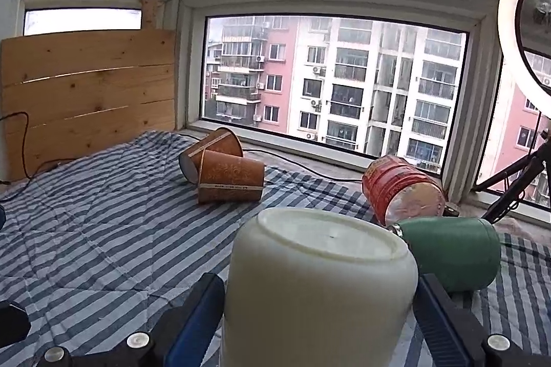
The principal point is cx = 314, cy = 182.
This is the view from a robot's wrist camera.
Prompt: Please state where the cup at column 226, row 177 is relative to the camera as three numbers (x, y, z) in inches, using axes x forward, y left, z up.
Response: (15.5, 4.6, 0.9)

